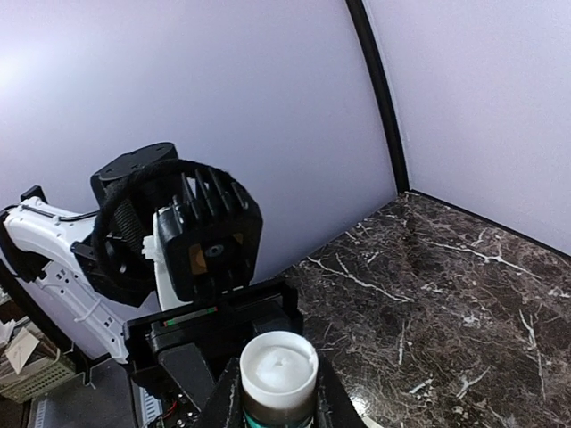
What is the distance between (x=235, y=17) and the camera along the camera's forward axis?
0.538m

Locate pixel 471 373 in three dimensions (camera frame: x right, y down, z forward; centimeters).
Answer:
(28.7, 23.4, 34.7)

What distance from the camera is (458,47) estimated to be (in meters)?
0.469

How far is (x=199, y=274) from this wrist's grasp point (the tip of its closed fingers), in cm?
4.6

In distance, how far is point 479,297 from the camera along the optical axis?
44.7 cm

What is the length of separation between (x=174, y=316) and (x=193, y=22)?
1.883 ft

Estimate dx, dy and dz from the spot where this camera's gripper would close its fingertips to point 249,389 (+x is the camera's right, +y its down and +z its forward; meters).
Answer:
(-0.007, -0.007, -0.024)

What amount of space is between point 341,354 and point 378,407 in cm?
12.0

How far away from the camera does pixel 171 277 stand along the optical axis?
110 mm

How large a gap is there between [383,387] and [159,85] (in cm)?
65.6

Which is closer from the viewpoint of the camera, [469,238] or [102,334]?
[102,334]

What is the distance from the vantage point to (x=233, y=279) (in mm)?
125

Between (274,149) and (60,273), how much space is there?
1.615 feet

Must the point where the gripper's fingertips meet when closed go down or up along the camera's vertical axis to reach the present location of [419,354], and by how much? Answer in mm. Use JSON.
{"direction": "down", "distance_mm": 169}

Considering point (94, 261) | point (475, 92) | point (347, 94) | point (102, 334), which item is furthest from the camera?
point (347, 94)

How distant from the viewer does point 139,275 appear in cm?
23.2

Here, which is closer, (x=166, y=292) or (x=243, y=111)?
(x=166, y=292)

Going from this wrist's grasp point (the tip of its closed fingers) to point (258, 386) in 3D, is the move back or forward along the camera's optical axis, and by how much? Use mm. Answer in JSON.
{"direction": "back", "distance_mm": 25}

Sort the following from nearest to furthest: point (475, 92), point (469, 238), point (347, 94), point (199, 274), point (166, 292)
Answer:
point (199, 274) → point (166, 292) → point (475, 92) → point (469, 238) → point (347, 94)

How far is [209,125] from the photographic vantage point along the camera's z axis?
59.3cm

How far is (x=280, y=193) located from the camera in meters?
0.708

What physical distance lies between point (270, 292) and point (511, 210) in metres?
0.629

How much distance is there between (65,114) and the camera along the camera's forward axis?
1.521 ft

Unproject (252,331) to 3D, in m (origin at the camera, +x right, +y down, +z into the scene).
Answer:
(-0.013, 0.061, 0.153)

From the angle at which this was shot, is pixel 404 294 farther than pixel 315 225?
No

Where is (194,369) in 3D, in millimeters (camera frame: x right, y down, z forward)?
(-38, 70, 123)
